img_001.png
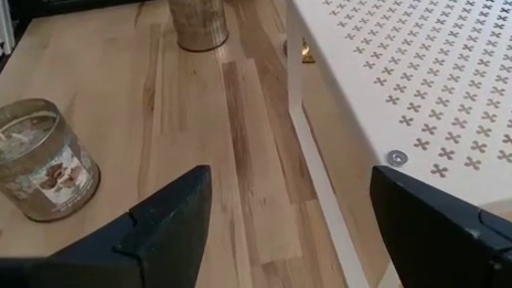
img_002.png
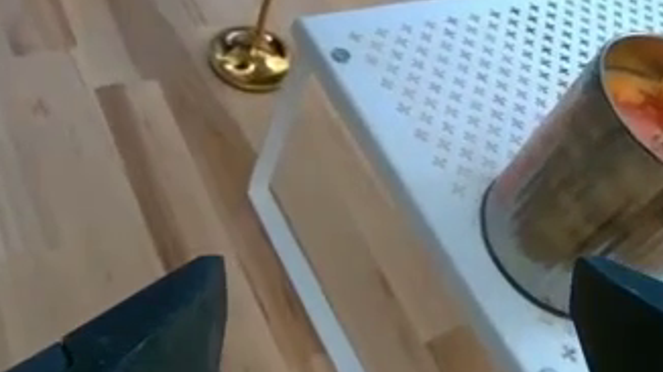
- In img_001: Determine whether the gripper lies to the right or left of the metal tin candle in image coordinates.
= right
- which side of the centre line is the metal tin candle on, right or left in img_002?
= right
